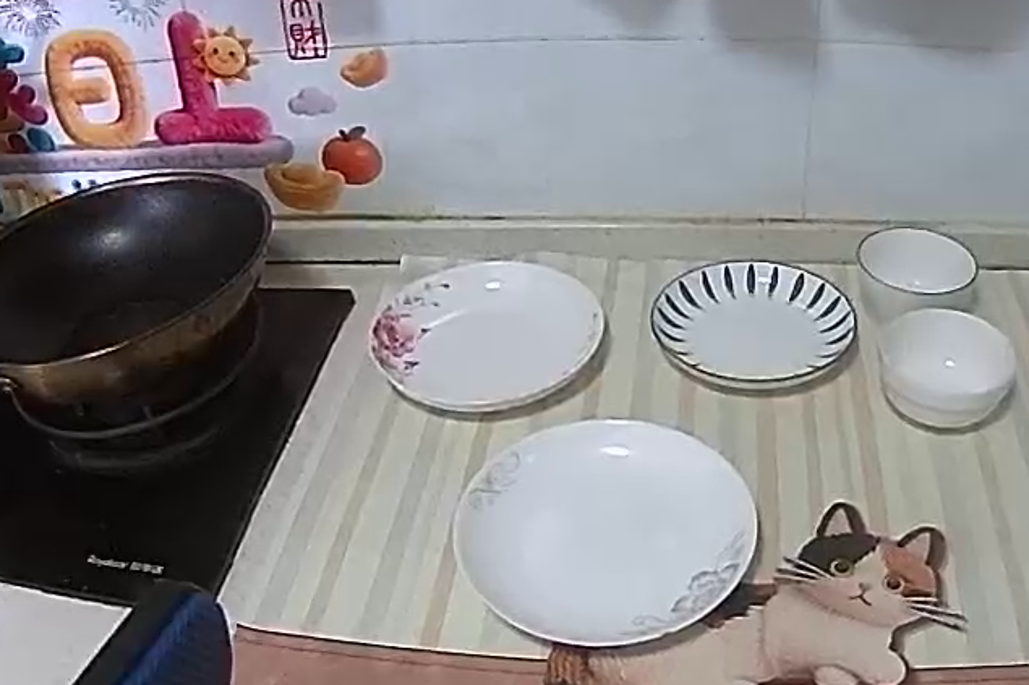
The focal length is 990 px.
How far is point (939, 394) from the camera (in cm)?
74.2
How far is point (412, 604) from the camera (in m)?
0.640
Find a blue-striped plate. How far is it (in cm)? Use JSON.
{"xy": [755, 326], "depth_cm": 89.2}
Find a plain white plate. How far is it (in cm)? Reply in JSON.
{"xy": [605, 528], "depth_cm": 69.8}
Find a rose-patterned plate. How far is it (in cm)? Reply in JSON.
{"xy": [488, 334], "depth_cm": 89.2}
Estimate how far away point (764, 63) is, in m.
0.869
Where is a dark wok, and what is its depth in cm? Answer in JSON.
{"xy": [107, 298], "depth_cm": 80.8}
